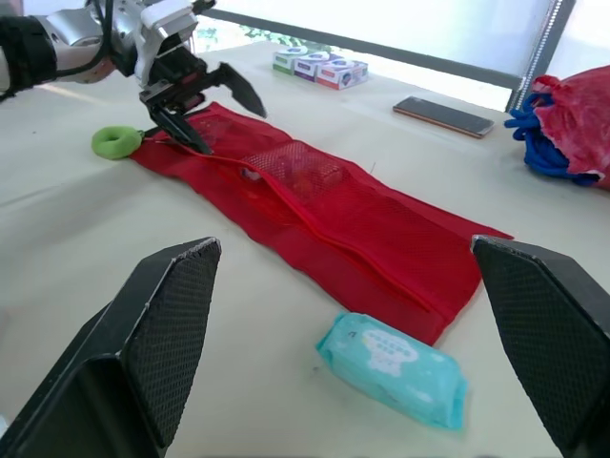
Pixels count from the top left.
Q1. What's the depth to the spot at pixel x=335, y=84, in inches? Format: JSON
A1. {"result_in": 27.3}

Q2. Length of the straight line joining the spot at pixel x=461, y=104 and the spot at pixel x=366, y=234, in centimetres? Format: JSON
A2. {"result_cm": 43.2}

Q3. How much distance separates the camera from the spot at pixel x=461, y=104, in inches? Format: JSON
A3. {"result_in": 25.9}

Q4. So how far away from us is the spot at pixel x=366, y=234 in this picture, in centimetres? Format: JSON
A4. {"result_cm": 36.4}

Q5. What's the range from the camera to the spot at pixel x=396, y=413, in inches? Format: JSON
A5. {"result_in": 9.4}

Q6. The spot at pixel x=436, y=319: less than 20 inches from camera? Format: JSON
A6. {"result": true}

